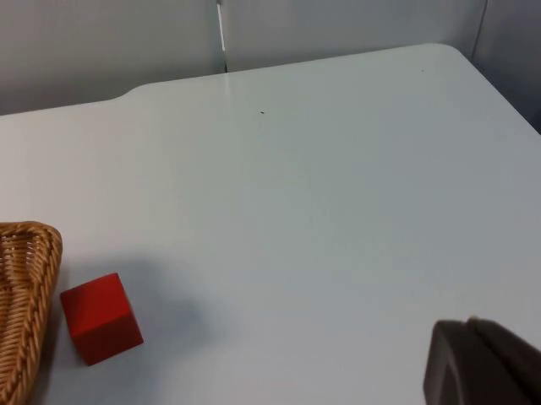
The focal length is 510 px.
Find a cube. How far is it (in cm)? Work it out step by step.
Position in the image: (100, 319)
Edges: (85, 283), (114, 355)
Size in the image = √((114 - 85)² + (355 - 283)²) = 78 px
Actual size ≈ 6.7 cm
Depth = focal length × actual size / size in the image = 510 × 6.7 / 78 = 43.8 cm
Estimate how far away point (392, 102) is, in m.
0.710
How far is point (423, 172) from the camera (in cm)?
60.3
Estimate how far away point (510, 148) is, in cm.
62.7
